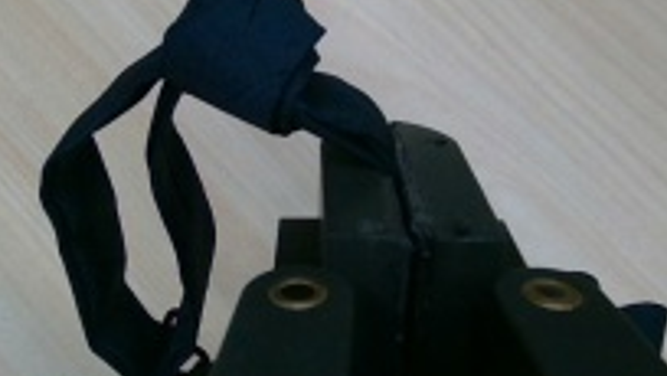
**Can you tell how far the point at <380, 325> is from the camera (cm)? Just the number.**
8.5

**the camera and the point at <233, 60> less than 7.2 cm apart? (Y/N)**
N

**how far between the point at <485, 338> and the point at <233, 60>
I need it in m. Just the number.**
0.047

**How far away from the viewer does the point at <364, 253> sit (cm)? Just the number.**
8.3

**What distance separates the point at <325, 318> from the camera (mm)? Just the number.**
71

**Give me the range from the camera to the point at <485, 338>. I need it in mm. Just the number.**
81

